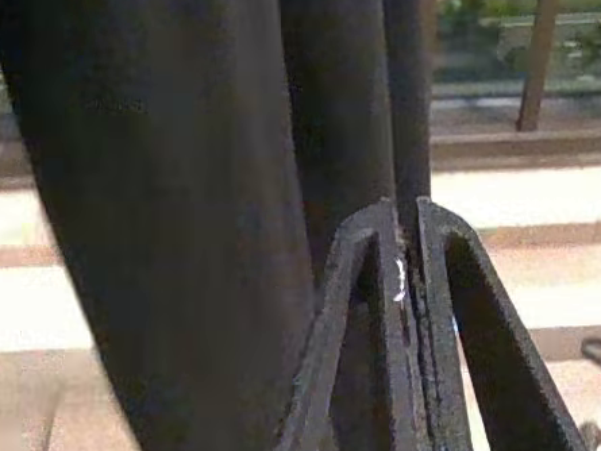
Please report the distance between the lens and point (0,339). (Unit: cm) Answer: 122.2 cm
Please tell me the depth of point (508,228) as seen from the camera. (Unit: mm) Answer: 1061 mm
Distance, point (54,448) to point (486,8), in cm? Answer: 80.0 cm
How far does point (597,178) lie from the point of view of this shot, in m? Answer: 1.070 m
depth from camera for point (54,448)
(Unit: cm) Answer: 119.2 cm
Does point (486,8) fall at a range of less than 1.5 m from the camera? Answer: Yes
